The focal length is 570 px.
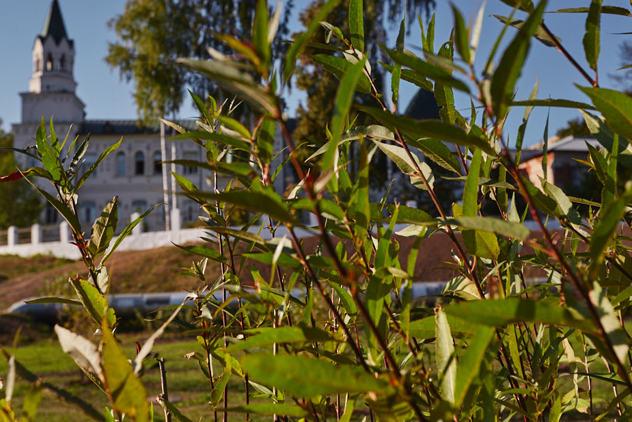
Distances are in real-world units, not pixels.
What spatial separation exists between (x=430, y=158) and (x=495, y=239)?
0.16 metres

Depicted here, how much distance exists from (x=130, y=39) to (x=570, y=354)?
22.2 metres

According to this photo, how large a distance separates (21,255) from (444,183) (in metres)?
17.9

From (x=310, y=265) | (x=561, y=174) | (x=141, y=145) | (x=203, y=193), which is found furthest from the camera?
(x=141, y=145)

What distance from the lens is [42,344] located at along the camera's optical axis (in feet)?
33.5

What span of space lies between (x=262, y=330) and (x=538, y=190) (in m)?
0.34

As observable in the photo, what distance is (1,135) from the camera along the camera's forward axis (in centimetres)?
3435

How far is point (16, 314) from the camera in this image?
12001mm

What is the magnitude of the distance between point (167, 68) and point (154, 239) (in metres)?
6.30

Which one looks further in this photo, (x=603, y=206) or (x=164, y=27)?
(x=164, y=27)

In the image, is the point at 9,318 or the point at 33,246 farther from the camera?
the point at 33,246

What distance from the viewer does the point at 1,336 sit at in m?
10.6

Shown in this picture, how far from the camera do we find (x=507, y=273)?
729 millimetres

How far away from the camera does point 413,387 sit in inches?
24.8

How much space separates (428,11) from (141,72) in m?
10.9

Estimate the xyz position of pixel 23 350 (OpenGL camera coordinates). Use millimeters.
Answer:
(-4708, -2240, -9283)

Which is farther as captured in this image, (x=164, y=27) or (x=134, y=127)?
(x=134, y=127)

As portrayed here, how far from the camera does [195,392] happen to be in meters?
6.92

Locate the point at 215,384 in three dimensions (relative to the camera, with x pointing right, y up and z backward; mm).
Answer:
(-155, -267, -894)

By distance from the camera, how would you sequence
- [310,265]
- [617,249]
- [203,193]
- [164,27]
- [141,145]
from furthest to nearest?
[141,145]
[164,27]
[617,249]
[310,265]
[203,193]

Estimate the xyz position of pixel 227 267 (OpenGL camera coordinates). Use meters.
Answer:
(-0.16, -0.10, -1.05)

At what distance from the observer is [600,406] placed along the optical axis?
5369mm

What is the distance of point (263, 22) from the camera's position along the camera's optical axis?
37 cm
